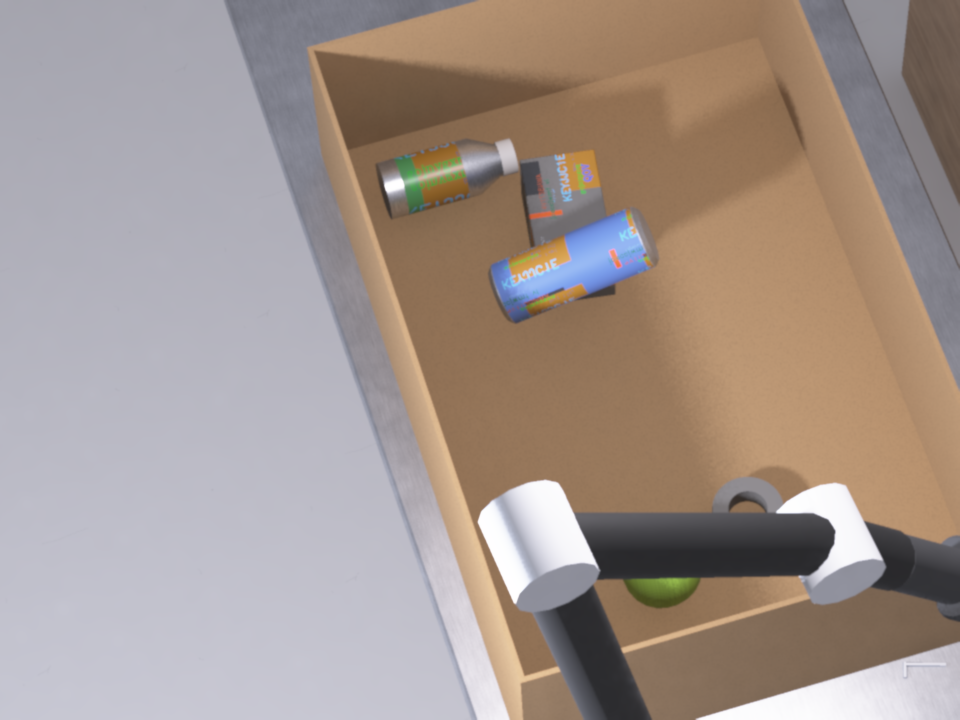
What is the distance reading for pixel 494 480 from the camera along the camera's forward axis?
325.9 cm

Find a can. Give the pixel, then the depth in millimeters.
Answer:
(573, 265), 3228 millimeters

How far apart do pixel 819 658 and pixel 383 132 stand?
62.5 cm

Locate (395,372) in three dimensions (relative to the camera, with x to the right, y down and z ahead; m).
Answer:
(-0.070, 0.010, 3.299)

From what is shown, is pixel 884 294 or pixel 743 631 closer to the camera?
pixel 743 631

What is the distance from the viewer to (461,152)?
335.2 cm

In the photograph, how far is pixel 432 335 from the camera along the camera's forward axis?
332.6 centimetres

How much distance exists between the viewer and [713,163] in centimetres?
339.6

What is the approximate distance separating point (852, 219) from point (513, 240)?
29.3cm

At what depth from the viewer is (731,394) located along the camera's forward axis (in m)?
3.29

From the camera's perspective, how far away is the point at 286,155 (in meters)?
3.42

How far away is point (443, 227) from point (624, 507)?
308 millimetres

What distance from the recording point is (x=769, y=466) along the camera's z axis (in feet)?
10.68

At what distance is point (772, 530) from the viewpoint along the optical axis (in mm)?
2598

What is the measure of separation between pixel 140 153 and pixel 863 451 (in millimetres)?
1356

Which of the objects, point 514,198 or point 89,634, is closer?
point 514,198

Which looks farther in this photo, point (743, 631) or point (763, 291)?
point (763, 291)

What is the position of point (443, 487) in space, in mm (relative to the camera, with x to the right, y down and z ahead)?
(-29, 102, 3163)
